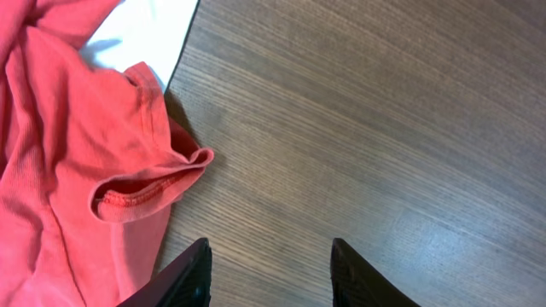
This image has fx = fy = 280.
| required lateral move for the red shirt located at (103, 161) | Left |
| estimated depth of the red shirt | 18.1 centimetres |
